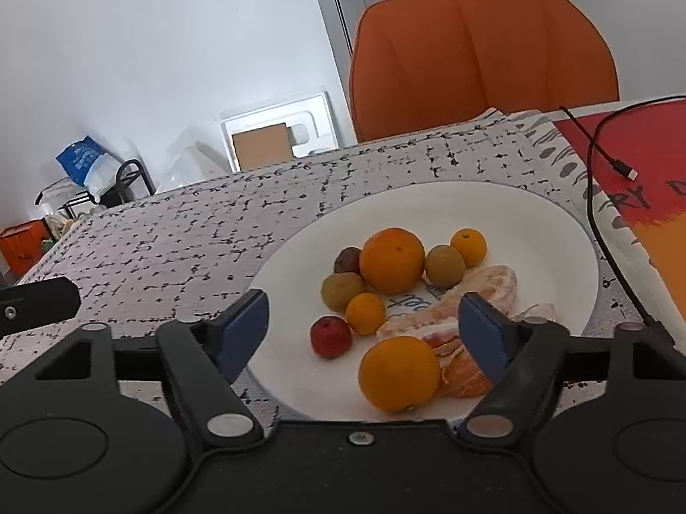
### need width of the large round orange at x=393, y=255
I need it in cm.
4.0

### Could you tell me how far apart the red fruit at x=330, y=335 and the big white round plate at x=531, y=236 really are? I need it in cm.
13.6

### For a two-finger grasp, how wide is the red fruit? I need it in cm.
2.4

